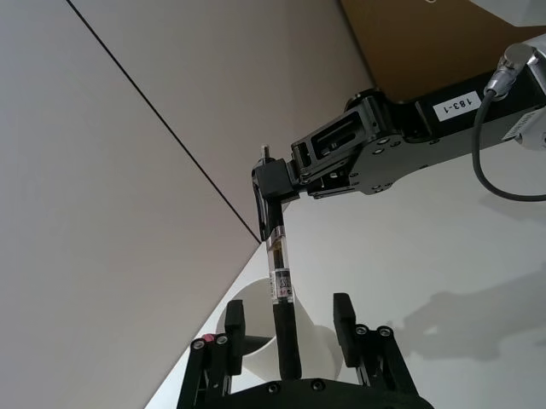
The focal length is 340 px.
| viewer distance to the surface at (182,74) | 51.9cm |
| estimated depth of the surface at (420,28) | 72.2cm |
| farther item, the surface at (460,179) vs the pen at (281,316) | the surface at (460,179) |
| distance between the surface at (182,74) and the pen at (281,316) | 45.2cm |
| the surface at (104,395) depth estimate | 42.1cm |
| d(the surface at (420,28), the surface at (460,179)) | 43.0cm |
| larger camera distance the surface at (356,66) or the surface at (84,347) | the surface at (356,66) |
